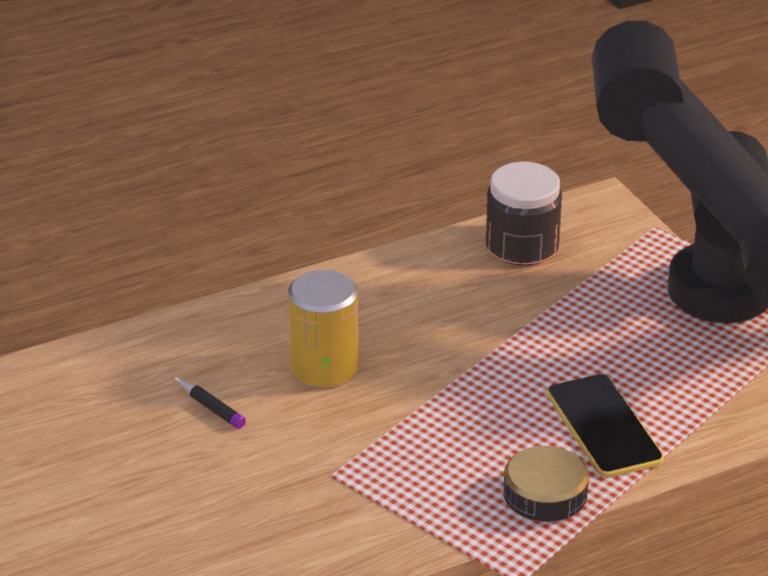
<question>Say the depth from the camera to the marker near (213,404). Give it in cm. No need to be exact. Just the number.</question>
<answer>233</answer>
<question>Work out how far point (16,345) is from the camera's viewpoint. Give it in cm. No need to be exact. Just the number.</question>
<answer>390</answer>
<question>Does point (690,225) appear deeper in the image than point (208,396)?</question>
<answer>yes</answer>
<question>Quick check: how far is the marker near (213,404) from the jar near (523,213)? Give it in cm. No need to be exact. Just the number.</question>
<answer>43</answer>
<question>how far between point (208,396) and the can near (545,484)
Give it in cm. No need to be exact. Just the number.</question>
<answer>38</answer>
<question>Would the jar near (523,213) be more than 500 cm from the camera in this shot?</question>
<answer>no</answer>
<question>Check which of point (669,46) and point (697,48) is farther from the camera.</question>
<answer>point (697,48)</answer>
